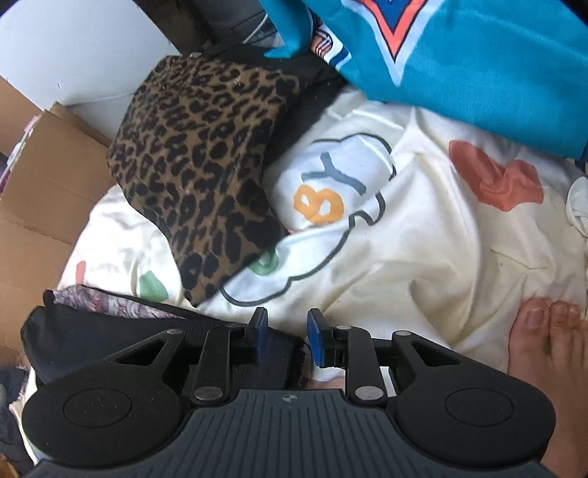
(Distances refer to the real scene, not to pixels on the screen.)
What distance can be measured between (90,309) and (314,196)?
0.336m

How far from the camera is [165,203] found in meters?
0.243

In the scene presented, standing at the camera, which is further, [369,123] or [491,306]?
[369,123]

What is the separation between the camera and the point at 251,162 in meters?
0.198

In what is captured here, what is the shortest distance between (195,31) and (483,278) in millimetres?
764

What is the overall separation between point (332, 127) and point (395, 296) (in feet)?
0.524

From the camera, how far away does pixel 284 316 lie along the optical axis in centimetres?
18.2

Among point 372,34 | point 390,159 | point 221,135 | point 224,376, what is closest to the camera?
point 224,376

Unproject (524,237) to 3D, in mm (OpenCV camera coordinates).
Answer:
(161, -9, 136)

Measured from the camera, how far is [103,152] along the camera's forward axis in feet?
1.227

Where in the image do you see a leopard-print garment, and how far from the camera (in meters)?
[199,166], 0.222 meters

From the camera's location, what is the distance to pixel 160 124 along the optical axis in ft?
0.797

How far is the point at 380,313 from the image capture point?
0.143 metres

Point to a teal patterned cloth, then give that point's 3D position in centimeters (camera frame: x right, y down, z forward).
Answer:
(478, 55), at (9.9, -10.3, 9.0)

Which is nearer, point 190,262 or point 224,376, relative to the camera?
point 224,376

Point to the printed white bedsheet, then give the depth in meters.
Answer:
(404, 239), 0.162 meters

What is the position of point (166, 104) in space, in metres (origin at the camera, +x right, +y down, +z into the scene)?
(-0.141, -0.164, 0.254)

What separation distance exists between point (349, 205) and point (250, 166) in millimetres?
79

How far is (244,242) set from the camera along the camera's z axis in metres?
0.192

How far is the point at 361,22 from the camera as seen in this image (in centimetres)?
13.0
